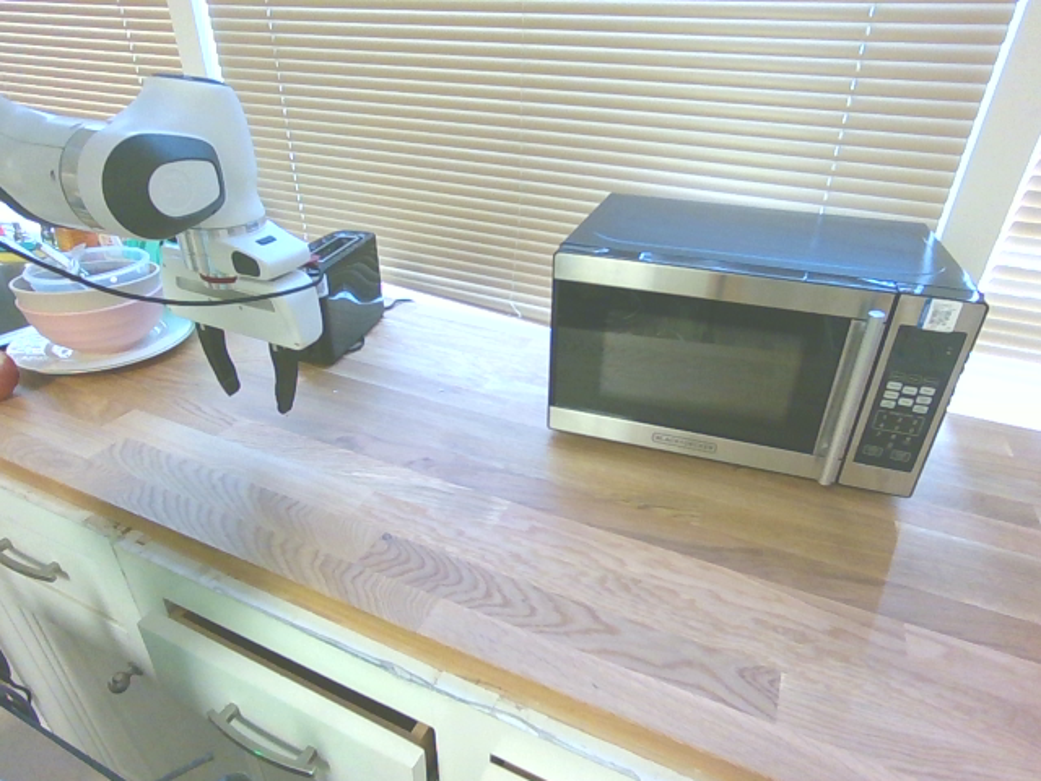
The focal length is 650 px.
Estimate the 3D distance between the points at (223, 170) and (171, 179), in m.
0.056
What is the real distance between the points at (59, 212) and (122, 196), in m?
0.082
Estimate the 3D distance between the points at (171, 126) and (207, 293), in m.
0.194
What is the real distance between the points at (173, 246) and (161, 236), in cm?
16.6
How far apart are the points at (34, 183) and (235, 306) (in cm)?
19.5
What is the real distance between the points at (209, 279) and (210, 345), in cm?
10.8
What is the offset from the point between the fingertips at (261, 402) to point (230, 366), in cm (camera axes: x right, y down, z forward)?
-3.5, -4.2, -0.3
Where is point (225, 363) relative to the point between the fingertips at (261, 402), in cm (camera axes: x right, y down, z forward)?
-3.7, -4.5, -1.1
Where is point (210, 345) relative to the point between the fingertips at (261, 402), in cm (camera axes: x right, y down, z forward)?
-4.7, -6.5, -2.6
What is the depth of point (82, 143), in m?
0.509
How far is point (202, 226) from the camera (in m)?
0.618
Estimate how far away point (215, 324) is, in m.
0.702
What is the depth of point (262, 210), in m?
0.645
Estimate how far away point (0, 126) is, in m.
0.517
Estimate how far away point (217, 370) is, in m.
0.748
